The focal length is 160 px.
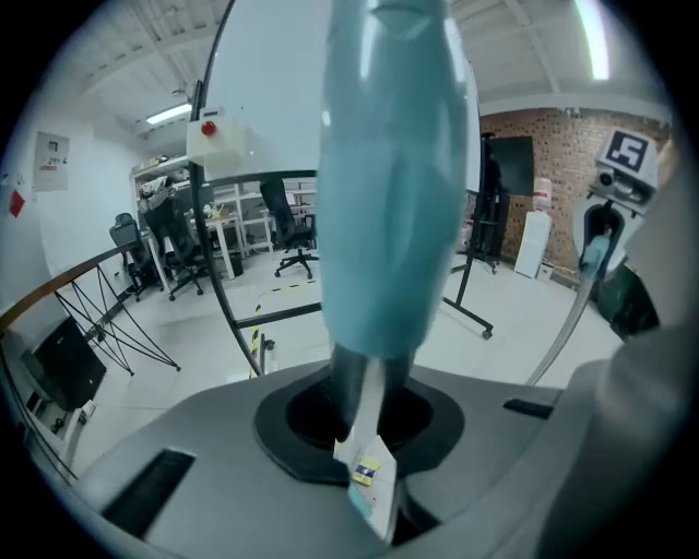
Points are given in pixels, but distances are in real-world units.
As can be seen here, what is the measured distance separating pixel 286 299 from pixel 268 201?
1.002 metres

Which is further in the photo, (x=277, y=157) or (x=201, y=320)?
(x=201, y=320)

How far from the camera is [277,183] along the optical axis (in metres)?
1.307

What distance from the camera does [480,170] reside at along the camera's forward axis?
0.653 metres

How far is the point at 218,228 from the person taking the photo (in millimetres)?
1453

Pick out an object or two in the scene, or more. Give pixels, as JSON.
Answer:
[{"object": "brush", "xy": [388, 187]}]

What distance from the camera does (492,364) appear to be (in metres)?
0.662

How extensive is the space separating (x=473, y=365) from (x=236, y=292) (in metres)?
1.935

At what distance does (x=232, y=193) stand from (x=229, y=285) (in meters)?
1.610

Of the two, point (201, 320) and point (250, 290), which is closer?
point (201, 320)

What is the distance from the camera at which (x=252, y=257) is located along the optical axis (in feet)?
8.061

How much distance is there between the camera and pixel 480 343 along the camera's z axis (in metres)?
0.803

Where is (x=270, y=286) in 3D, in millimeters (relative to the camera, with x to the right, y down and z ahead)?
(-793, 89, 1535)

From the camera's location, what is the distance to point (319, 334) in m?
0.967

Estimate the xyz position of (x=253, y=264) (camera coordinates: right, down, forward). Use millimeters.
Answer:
(-1361, -182, 2129)

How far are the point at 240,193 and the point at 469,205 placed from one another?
151.38 inches

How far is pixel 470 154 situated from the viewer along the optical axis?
23.27 inches

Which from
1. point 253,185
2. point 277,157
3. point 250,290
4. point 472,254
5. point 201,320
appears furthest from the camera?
point 253,185
